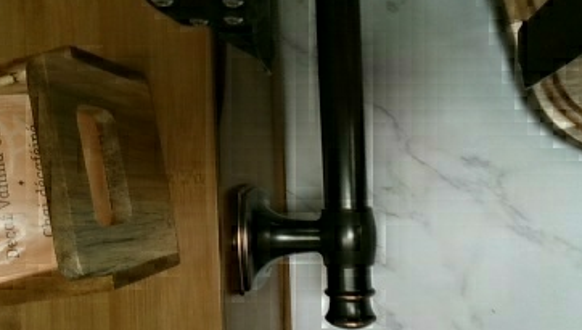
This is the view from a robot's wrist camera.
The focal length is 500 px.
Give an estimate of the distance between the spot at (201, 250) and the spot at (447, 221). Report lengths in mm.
Roughly 166 mm.
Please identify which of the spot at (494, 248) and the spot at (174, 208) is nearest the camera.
It looks like the spot at (174, 208) is nearer.
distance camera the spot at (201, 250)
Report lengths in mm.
200 mm, roughly.
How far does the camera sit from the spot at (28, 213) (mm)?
About 174 mm from the camera.
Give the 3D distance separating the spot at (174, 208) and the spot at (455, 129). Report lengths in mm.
That's roughly 182 mm.
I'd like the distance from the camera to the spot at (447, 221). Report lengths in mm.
Roughly 302 mm.
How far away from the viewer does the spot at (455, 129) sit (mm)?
301 mm, roughly.
